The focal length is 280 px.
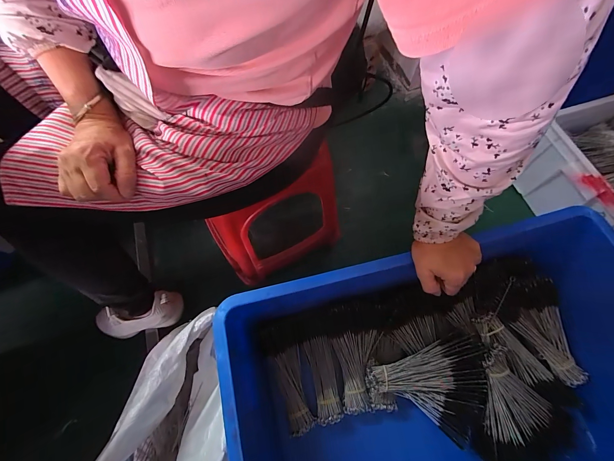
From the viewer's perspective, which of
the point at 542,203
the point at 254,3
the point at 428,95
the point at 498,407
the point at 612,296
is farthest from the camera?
the point at 542,203

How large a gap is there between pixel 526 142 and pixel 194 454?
524 mm

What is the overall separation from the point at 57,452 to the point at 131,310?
0.50 metres

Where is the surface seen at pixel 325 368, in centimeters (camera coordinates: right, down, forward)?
(3.5, 26.0, 53.5)

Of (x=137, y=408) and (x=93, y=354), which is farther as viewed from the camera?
(x=93, y=354)

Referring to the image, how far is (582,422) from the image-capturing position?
0.52 metres

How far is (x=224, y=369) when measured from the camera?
363 millimetres

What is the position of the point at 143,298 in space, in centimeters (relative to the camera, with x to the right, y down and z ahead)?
(-35.9, 14.8, 62.2)

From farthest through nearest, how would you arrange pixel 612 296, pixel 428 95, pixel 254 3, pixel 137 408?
pixel 612 296
pixel 137 408
pixel 428 95
pixel 254 3

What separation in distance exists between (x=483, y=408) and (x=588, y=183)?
66.4cm

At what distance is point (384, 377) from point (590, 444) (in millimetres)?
397

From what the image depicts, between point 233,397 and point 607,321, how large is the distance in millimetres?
564

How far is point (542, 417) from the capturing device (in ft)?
1.58

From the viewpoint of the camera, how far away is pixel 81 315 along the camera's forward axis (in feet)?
3.03

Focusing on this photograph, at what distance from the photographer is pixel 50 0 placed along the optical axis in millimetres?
283

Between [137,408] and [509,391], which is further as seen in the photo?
[509,391]

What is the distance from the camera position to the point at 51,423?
733 mm

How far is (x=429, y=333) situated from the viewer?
0.54m

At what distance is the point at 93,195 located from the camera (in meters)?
0.33

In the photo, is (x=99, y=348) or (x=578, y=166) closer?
(x=578, y=166)

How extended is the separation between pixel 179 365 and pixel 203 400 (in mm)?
70

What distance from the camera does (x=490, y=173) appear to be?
0.28 m

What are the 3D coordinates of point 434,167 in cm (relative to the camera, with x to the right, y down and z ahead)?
(15.5, -7.6, 34.4)
